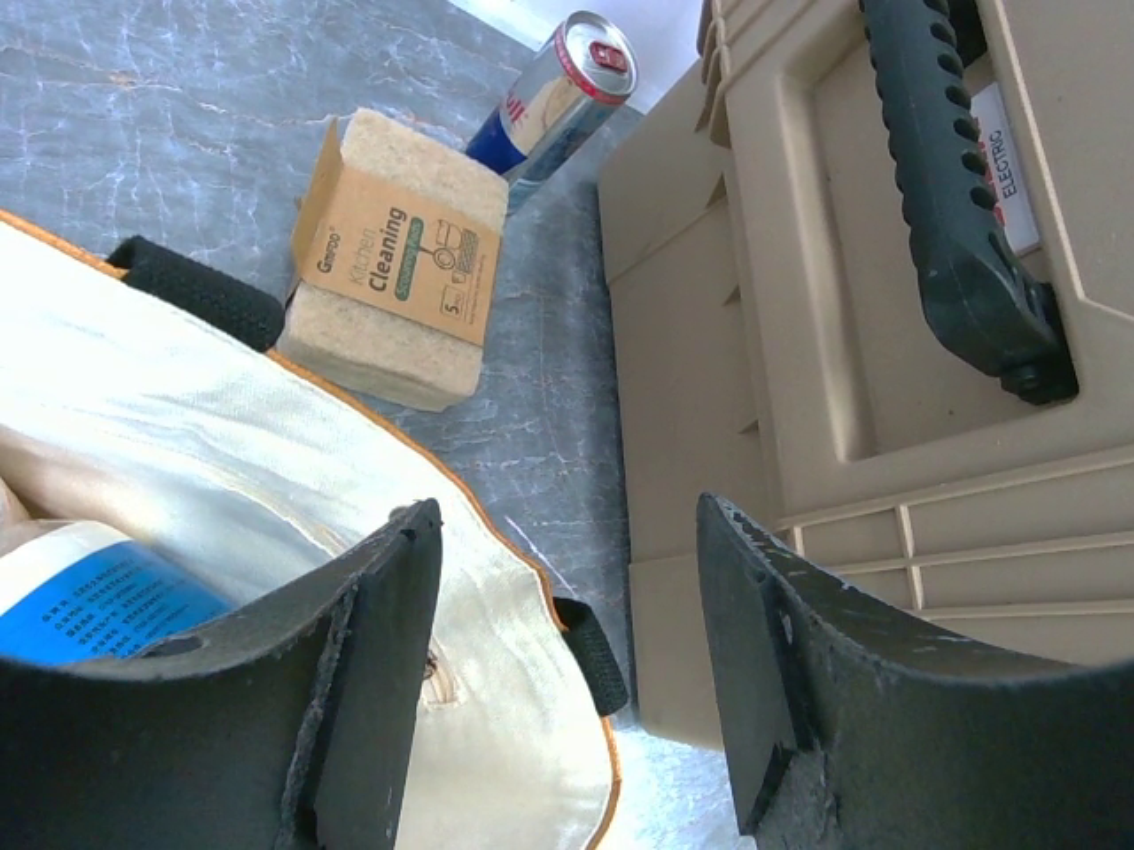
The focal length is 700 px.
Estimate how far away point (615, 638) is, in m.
0.440
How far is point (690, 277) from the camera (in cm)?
42.1
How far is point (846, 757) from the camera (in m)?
0.069
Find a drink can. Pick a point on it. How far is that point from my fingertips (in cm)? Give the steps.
Where the fingertips would meet: pixel (568, 518), depth ≈ 14.9 cm
Drink can: pixel (580, 75), depth ≈ 36.7 cm
Forward = object depth − fingertip depth = 36.7 − 14.9 = 21.8 cm
Right of the fingertips ≈ 0.3 cm
Down from the fingertips ≈ -20.7 cm
Straight-line distance = √(forward² + right² + down²) = √(21.8² + 0.3² + (-20.7)²) = 30.1 cm
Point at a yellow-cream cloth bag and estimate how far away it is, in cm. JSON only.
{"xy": [151, 425], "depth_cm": 17.2}
